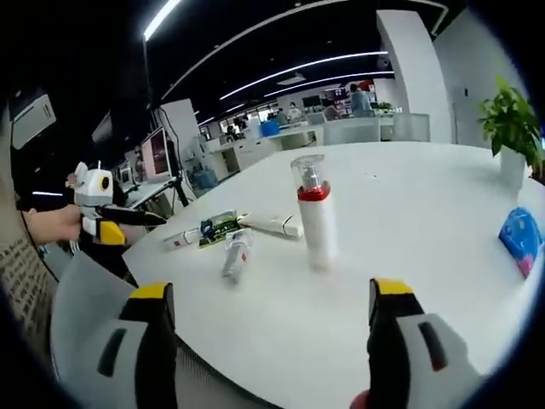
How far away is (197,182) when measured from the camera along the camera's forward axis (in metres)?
3.720

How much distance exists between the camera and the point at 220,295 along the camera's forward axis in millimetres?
259

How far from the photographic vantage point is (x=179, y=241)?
1.385ft

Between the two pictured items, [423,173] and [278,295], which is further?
[423,173]

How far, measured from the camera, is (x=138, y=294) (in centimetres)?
6.8

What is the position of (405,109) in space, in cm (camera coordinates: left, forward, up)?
(-191.6, 174.0, 134.8)

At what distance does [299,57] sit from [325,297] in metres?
4.982

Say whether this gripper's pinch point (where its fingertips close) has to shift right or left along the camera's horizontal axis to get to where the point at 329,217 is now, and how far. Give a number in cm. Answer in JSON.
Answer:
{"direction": "right", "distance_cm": 6.5}

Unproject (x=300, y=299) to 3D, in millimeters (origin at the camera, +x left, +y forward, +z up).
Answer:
(-40, 220, -131)

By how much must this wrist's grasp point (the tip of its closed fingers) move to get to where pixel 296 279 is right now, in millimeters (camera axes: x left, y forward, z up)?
(-28, 128, -59)

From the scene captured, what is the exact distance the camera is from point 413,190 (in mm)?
358

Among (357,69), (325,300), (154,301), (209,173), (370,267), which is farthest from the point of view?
(357,69)

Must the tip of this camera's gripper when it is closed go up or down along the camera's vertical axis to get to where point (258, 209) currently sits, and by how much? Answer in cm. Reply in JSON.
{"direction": "up", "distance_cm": 4.1}

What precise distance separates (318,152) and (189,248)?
2.725 ft

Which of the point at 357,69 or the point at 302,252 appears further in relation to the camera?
the point at 357,69

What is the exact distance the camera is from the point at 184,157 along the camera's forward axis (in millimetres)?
4062

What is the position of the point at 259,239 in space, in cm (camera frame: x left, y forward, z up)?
(2.5, 37.9, -7.5)

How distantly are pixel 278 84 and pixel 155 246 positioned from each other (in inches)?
250.57

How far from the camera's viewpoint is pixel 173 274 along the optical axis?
330 millimetres

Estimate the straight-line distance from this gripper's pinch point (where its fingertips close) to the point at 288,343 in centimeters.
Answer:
11.5

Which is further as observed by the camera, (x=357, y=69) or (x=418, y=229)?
(x=357, y=69)

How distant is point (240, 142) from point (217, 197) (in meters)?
2.549

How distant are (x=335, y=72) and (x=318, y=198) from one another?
6493mm

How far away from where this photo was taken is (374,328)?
0.061m

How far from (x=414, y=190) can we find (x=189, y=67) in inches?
161.78

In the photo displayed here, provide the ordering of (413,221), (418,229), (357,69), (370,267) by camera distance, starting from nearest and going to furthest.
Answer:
(370,267) → (418,229) → (413,221) → (357,69)

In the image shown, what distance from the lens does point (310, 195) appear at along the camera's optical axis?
0.210 m
